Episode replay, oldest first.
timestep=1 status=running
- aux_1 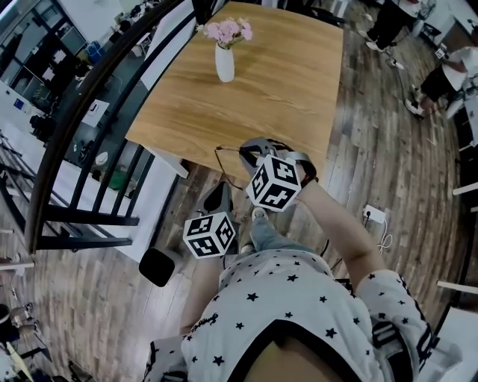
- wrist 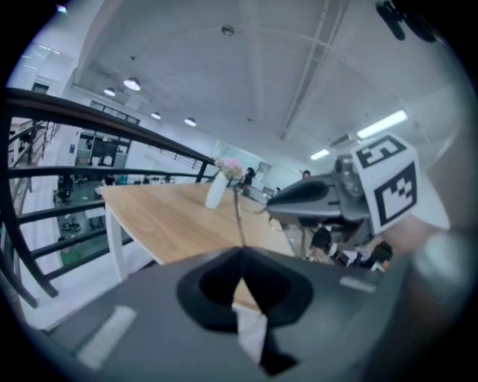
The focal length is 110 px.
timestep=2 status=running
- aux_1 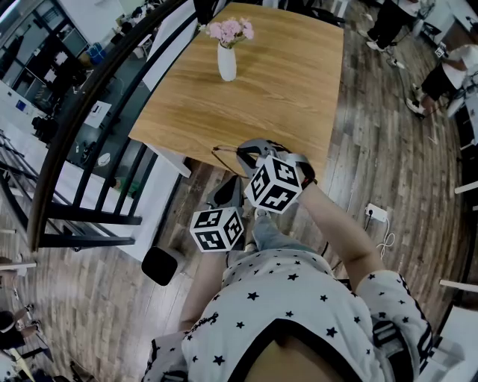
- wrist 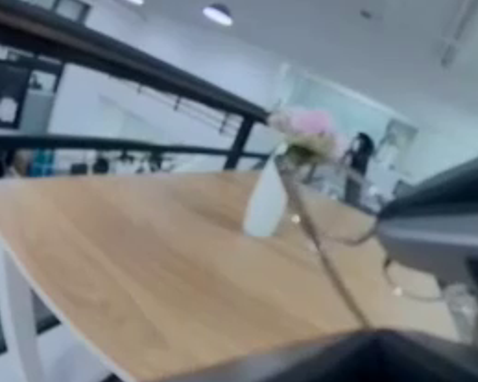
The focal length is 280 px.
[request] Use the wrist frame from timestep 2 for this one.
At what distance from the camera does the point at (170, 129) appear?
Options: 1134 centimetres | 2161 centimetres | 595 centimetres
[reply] 595 centimetres
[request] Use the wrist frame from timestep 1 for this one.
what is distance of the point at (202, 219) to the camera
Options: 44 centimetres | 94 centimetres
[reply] 44 centimetres
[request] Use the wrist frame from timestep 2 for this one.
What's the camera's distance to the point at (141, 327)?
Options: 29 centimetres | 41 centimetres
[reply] 29 centimetres
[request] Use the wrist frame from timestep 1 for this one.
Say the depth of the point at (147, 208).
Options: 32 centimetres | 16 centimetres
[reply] 32 centimetres
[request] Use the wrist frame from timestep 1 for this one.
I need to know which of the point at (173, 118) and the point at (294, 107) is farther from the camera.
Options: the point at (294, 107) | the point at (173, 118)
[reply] the point at (173, 118)
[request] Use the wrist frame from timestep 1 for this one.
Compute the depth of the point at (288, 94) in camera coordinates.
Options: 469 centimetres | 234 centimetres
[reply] 234 centimetres
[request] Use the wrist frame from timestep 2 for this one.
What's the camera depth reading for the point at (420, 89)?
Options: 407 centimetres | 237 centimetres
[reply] 407 centimetres
